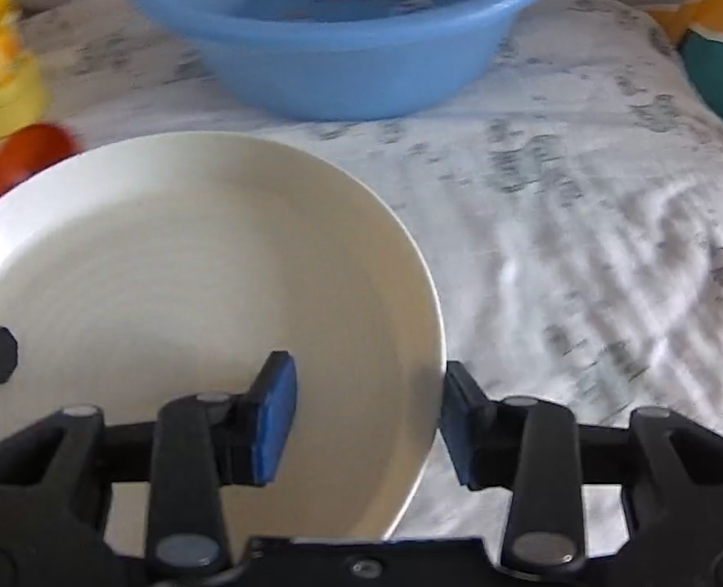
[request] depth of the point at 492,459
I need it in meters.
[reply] 0.101 m
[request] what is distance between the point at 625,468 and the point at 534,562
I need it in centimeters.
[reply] 3.7 cm
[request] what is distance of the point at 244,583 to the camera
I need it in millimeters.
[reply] 56 mm
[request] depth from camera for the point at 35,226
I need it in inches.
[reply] 7.4 in
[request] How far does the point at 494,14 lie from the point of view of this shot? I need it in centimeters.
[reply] 25.2 cm
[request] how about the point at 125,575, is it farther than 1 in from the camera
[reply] Yes
